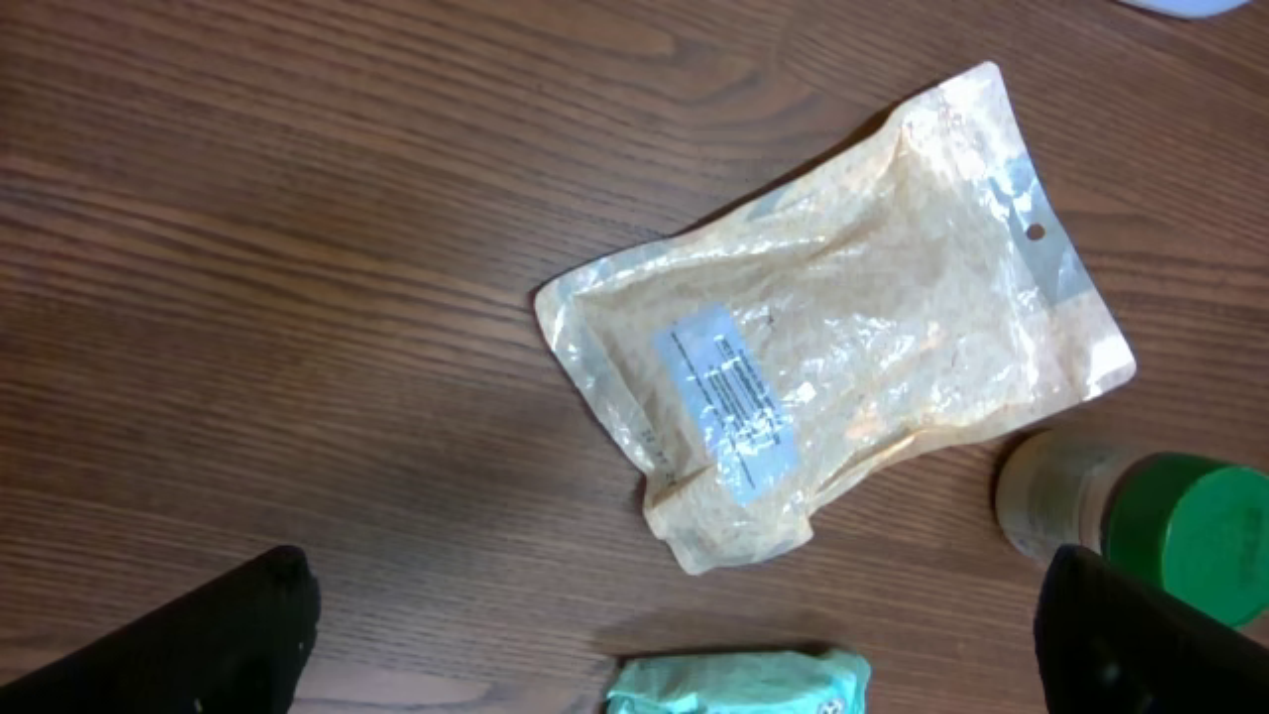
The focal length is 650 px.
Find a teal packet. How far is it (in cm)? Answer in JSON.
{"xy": [774, 683], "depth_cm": 27.6}
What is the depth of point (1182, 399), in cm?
34.4
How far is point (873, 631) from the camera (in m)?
0.310
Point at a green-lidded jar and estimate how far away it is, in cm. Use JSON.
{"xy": [1164, 508], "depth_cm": 24.6}
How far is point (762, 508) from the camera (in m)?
0.262
